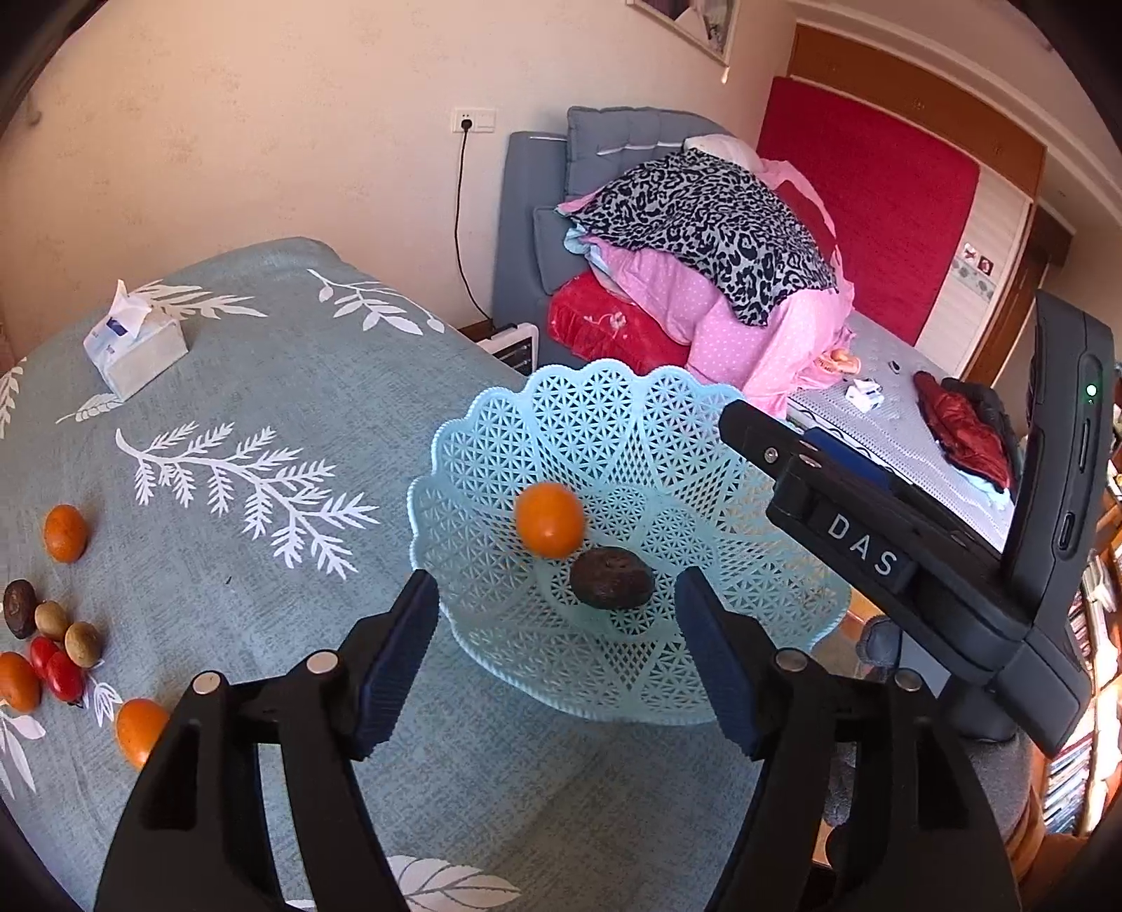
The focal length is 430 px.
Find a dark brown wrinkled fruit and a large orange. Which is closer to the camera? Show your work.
Dark brown wrinkled fruit: at (605, 577), depth ≈ 19.1 cm
Large orange: at (547, 511), depth ≈ 21.2 cm
Comparison: 19.1 < 21.2
Answer: dark brown wrinkled fruit
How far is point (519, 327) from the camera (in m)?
1.412
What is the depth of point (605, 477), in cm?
27.3
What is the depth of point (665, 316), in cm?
123.6
